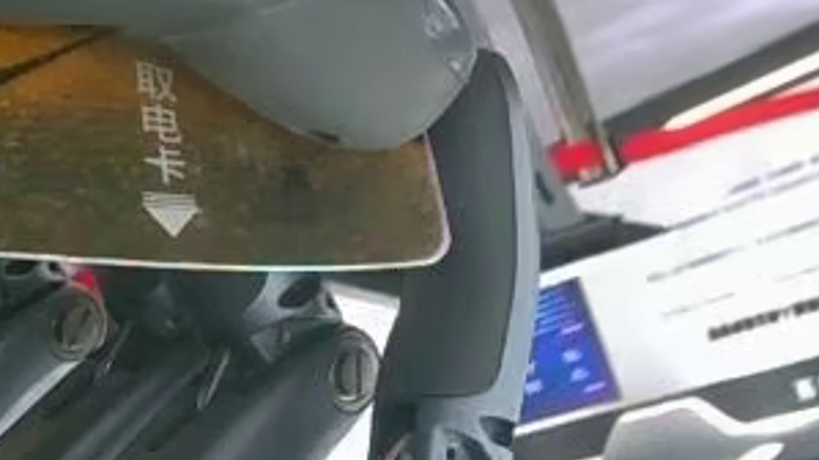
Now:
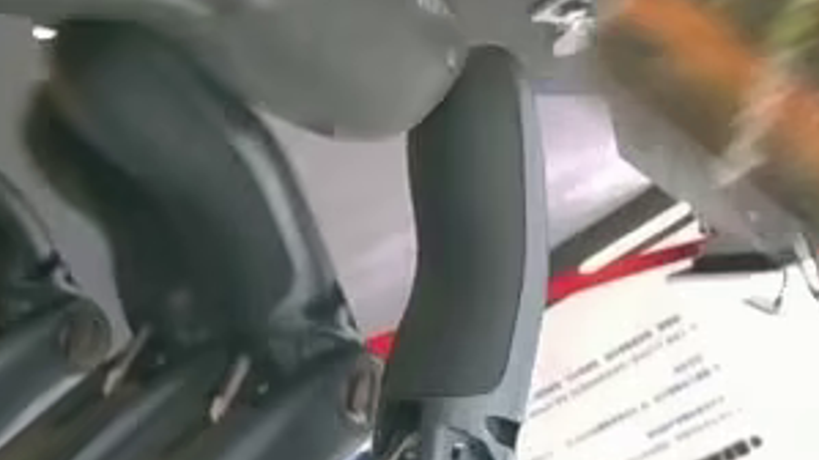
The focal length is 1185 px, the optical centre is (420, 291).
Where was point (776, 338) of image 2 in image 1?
out of view
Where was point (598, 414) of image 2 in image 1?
[794, 216]
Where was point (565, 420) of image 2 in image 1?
[759, 217]
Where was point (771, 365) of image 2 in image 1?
out of view
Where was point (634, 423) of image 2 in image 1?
out of view
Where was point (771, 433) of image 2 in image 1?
out of view
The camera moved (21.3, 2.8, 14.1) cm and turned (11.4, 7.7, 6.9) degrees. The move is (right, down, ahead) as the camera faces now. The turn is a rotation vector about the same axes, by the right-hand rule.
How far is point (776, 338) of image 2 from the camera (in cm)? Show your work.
In image 1: out of view, so can't triangulate
Depth by eye ≈ 652.1 cm
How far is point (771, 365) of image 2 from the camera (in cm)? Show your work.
In image 1: out of view, so can't triangulate
Depth by eye ≈ 652.2 cm
